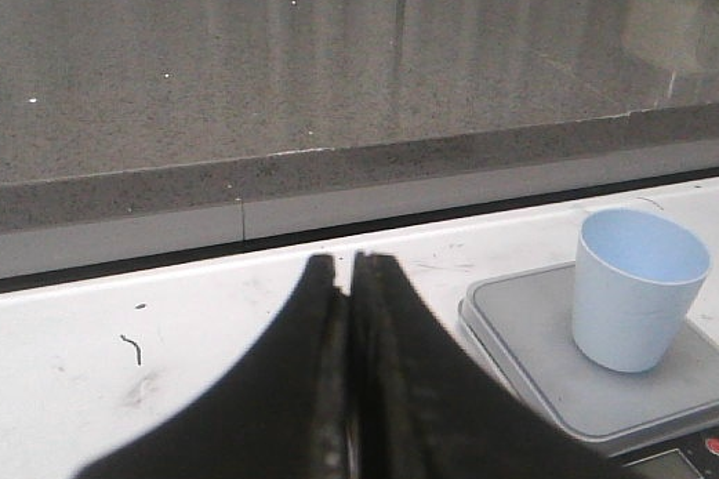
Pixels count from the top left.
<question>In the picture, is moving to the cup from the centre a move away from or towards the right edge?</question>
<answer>towards</answer>
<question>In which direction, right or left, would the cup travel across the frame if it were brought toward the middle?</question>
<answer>left</answer>
